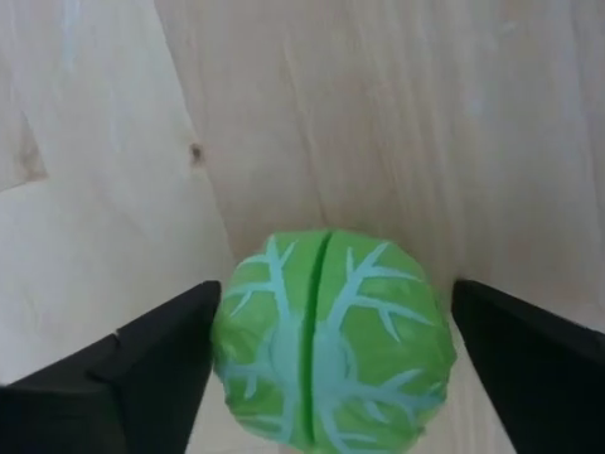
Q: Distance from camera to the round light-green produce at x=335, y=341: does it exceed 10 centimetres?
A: no
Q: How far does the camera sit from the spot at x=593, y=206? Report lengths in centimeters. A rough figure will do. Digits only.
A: 9
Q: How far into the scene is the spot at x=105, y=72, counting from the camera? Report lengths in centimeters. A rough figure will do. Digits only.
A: 10
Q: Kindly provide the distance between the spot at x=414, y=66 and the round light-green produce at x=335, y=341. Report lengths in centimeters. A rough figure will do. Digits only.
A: 6
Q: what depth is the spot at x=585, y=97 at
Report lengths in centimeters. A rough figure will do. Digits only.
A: 9
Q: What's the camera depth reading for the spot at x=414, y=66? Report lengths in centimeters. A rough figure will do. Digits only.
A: 9
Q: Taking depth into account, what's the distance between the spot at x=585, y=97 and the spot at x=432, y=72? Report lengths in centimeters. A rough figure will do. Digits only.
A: 3
